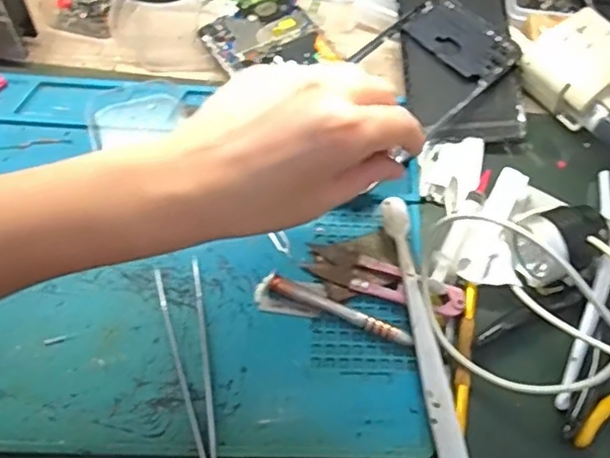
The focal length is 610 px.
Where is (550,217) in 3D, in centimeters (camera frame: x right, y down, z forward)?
(15.2, -0.7, 36.8)

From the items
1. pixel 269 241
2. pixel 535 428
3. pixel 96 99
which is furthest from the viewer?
pixel 96 99

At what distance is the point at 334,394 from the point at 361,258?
8.2 centimetres

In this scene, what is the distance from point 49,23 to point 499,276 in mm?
378

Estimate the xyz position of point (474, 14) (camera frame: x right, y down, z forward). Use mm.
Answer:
(129, -164, 450)

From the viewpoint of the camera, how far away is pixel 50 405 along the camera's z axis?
1.120 feet

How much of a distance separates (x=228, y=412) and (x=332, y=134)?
0.17 metres

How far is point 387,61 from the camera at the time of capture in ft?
1.52

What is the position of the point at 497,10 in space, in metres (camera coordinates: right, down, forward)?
(0.147, -0.166, 0.447)

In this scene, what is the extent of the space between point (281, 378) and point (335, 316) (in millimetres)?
48

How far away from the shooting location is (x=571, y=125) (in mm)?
430

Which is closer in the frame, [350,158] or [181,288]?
[350,158]

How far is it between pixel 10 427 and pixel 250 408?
0.412 feet

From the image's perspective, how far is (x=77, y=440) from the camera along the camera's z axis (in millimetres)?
334

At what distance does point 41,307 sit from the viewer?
0.36 m

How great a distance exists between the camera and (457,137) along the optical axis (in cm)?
42.0

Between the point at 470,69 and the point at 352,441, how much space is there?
265 millimetres

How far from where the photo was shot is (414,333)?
35.0 centimetres

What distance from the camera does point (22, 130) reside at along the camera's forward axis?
16.80 inches

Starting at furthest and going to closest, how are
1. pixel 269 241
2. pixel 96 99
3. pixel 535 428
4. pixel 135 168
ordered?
pixel 96 99 > pixel 269 241 > pixel 535 428 > pixel 135 168

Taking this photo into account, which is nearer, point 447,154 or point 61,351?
point 61,351

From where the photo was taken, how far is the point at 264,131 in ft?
0.90

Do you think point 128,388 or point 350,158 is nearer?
point 350,158
